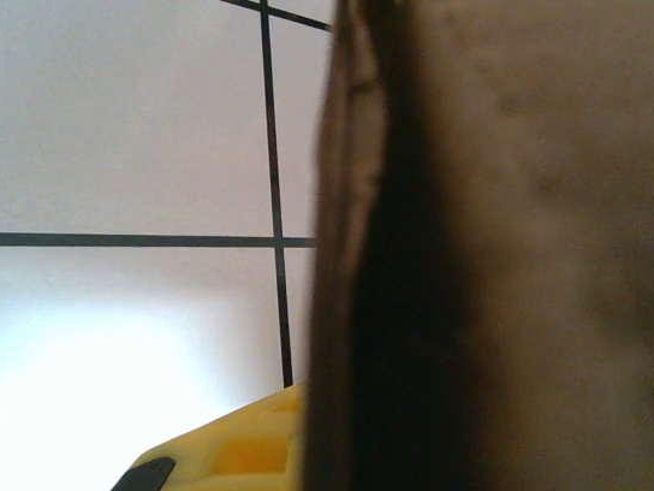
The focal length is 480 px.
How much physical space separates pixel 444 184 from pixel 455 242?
0.078ft

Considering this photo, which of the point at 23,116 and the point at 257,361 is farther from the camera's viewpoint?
the point at 257,361

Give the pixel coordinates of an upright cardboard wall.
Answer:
[517, 243]

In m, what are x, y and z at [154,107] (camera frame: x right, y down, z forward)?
(-0.061, -0.049, 0.166)

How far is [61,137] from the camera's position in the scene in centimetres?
14.9

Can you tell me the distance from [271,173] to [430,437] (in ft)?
0.44

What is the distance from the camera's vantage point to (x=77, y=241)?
0.15m

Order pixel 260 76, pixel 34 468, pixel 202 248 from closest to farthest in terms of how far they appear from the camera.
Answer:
pixel 34 468
pixel 202 248
pixel 260 76

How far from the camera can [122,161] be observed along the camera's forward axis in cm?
15.7

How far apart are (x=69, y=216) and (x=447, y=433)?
0.423 ft

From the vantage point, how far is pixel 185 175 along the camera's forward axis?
0.17 m

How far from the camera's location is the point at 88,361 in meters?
0.14

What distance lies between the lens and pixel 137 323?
153 mm

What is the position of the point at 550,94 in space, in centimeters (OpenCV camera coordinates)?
(9.5, -6.5, 20.1)

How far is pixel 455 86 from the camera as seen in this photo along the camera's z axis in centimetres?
19.9

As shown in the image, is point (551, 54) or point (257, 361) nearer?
point (257, 361)

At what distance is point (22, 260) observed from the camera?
0.14 meters

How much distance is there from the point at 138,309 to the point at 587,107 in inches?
7.62
